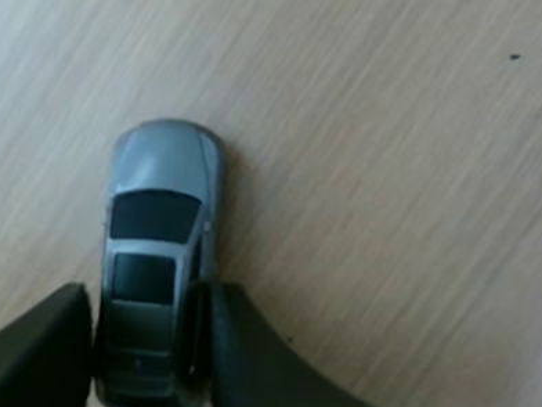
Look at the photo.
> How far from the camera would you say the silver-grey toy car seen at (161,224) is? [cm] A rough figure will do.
11 centimeters, roughly.
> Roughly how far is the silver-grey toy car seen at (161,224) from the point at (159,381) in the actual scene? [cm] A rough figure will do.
3 centimeters
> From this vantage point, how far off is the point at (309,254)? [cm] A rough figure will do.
I'd estimate 13 centimeters.
